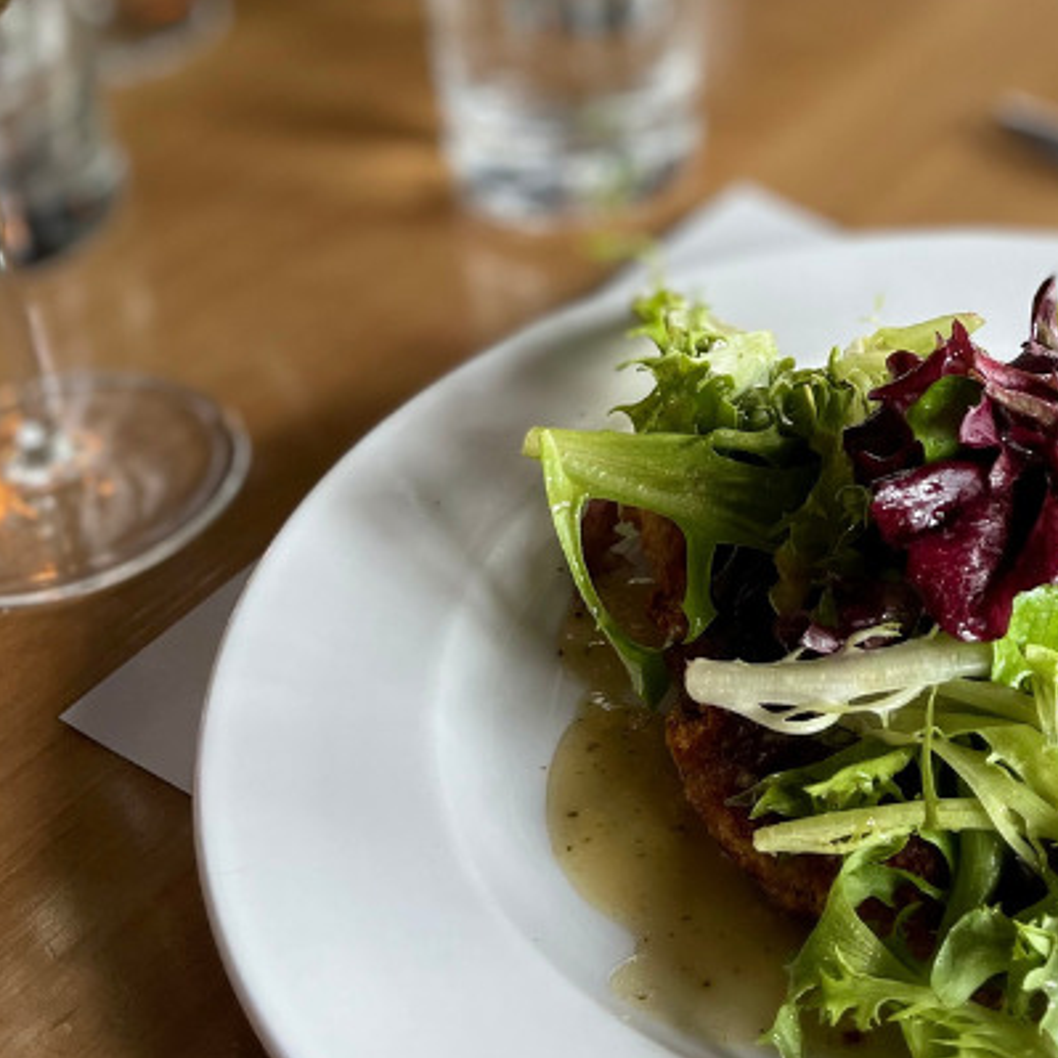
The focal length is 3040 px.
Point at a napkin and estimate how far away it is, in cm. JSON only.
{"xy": [194, 640], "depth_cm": 55.4}
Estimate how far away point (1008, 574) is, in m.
0.484
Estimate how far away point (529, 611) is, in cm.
53.1
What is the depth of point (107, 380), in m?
0.644
